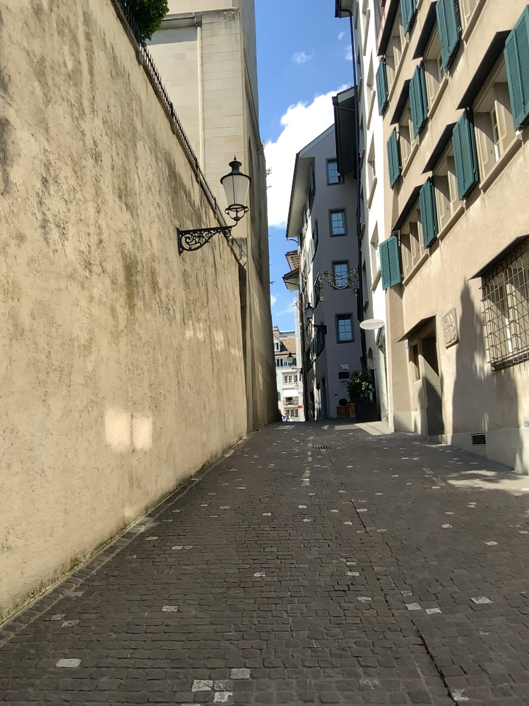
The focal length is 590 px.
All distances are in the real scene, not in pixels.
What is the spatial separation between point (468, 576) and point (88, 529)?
2960 mm

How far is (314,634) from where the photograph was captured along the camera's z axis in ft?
11.1

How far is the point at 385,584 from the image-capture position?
4.12 m

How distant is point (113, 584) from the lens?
4.20 m

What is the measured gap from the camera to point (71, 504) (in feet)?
14.9

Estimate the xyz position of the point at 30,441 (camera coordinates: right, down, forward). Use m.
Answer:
(-1.61, 0.62, 4.02)

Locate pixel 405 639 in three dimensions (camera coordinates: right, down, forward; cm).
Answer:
(78, 161, 328)

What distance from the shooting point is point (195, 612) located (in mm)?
3705

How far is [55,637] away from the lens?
337 centimetres

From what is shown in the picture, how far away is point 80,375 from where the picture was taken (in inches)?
192

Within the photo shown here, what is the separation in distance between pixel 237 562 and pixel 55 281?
8.62 feet

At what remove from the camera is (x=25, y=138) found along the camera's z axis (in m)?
4.24

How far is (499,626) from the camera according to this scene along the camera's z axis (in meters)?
3.36

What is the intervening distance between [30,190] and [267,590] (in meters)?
3.31

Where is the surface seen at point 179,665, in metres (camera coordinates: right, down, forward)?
(-0.44, 1.61, 3.02)
